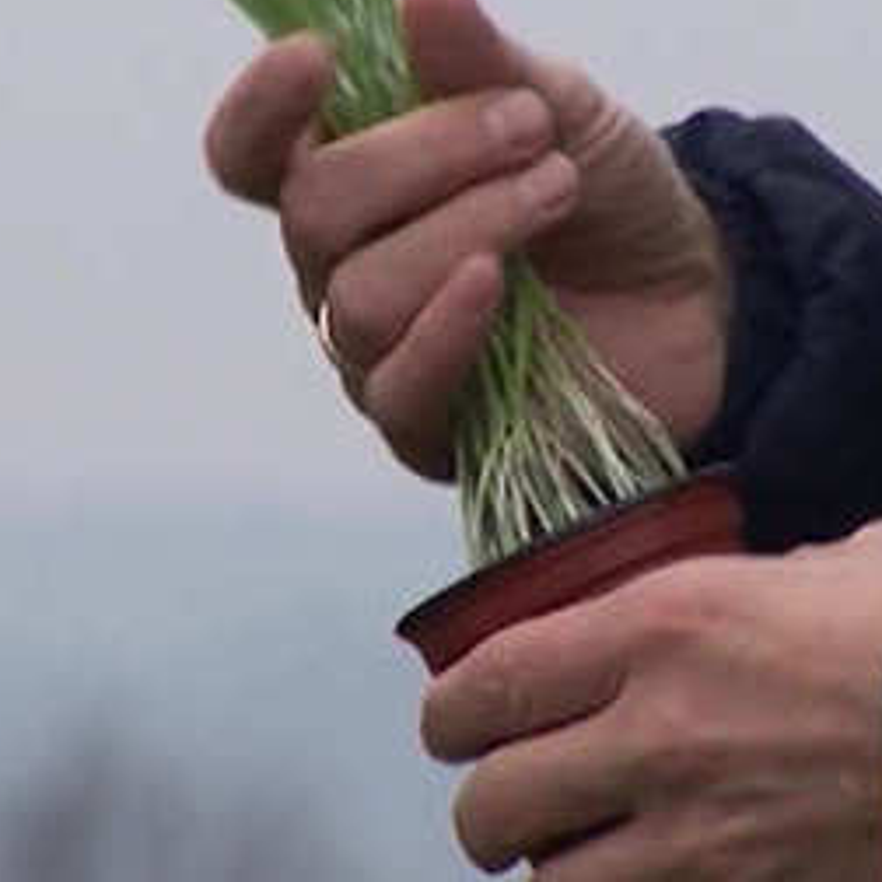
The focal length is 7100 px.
Prompt: Give an estimate of the overall length of the red flower pot. [m]
Response: 0.07 metres

Prompt: What's the depth of the red flower pot in this frame? [m]
Response: 1.41 metres

